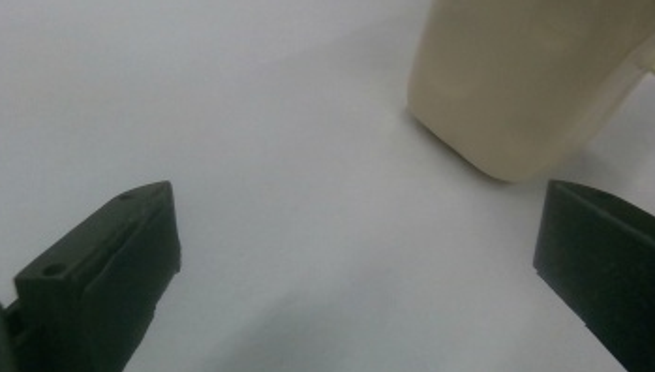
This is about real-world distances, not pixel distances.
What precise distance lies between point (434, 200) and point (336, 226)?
1.93 inches

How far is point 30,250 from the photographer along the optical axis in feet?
0.48

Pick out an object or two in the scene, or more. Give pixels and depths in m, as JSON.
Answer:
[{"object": "cup", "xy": [537, 51], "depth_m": 0.146}]

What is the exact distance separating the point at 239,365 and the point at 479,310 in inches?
3.48

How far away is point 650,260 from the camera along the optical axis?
0.06 meters

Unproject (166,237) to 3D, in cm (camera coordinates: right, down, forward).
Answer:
(-3.5, 1.1, 8.7)

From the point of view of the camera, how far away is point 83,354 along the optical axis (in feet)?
0.20

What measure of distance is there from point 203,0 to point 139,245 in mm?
261

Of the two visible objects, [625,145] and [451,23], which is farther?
[625,145]

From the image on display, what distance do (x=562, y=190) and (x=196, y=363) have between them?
0.12 metres

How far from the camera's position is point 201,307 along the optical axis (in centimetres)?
14.2

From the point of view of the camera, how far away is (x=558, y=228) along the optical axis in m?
0.08

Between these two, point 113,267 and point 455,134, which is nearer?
point 113,267

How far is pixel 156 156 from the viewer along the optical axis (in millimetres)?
184

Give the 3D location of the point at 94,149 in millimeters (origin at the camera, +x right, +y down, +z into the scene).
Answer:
(-106, -17, 182)

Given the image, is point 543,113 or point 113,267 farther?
point 543,113

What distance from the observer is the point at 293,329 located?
0.461 feet

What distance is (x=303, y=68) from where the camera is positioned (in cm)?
24.5
